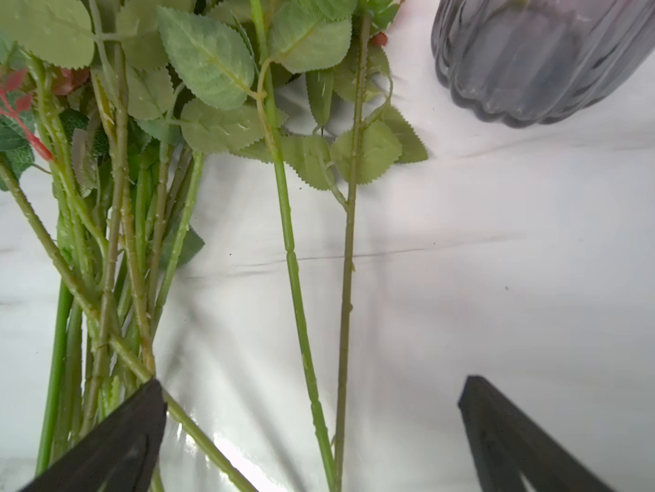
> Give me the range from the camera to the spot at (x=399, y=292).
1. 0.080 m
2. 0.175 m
2. 0.175 m
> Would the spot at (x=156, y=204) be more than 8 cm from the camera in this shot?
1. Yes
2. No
1. Yes
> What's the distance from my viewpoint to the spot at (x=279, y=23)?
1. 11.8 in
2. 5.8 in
2. 5.8 in
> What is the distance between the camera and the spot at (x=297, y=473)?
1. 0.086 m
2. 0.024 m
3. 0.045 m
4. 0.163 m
4. 0.163 m
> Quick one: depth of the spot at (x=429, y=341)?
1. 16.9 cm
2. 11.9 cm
1. 16.9 cm
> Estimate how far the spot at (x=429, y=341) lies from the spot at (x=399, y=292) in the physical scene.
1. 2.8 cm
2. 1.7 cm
1. 2.8 cm
